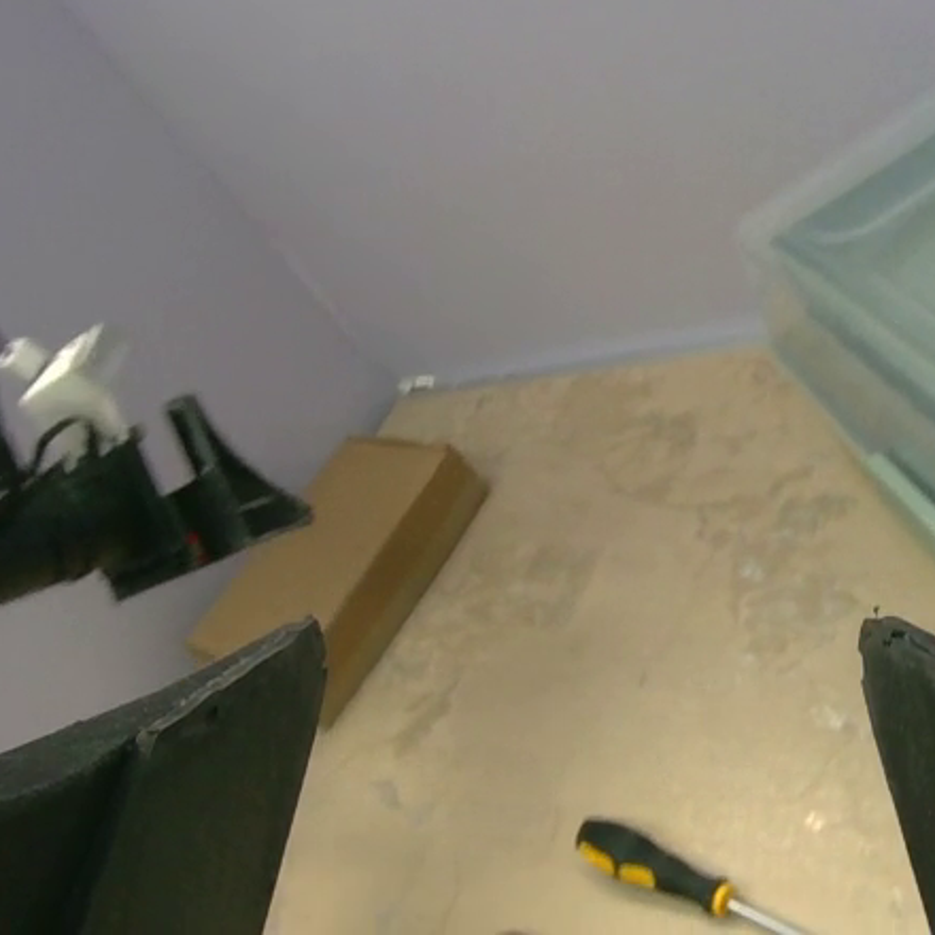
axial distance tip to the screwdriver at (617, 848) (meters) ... 0.111
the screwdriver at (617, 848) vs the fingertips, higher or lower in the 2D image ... lower
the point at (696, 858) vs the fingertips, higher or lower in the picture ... lower
